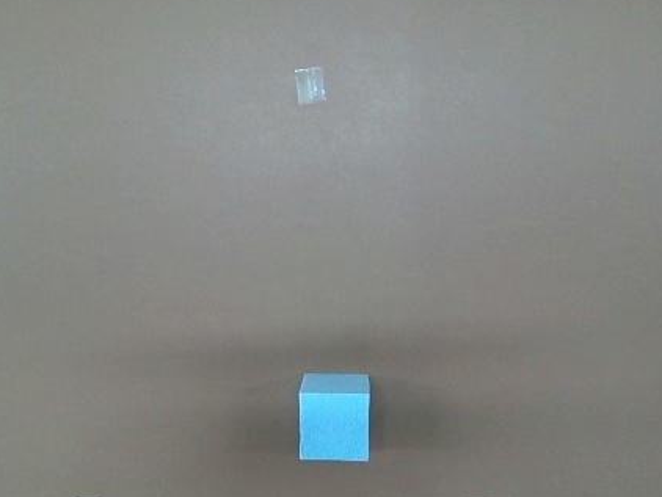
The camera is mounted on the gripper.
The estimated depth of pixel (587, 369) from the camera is 56 centimetres.
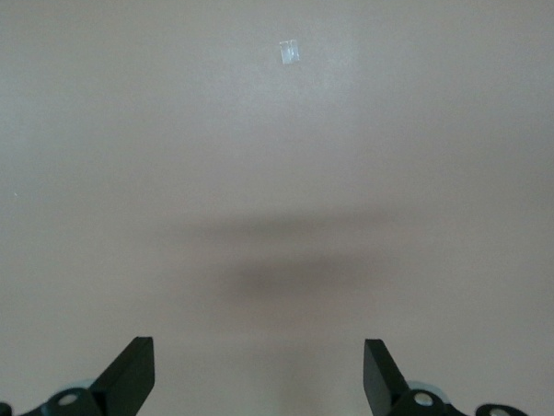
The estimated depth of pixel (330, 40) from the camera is 50 centimetres.
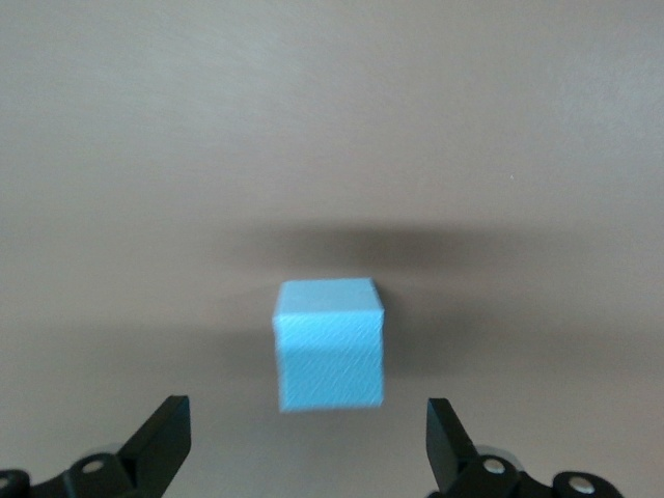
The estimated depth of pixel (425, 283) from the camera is 30 centimetres.
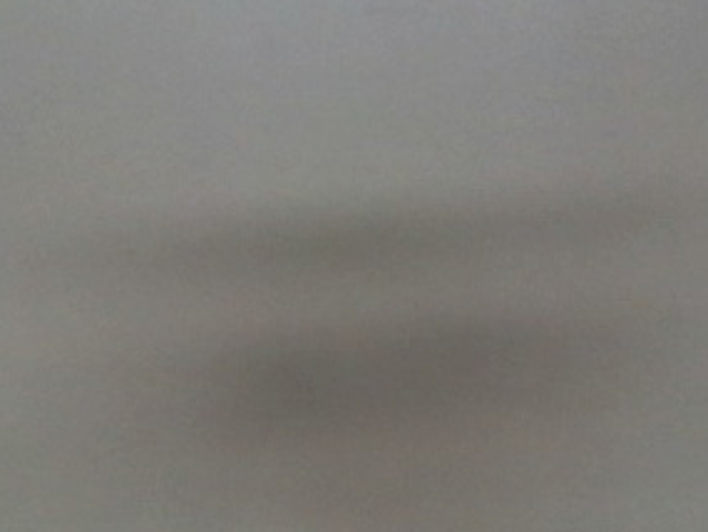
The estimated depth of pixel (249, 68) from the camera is 54 centimetres.
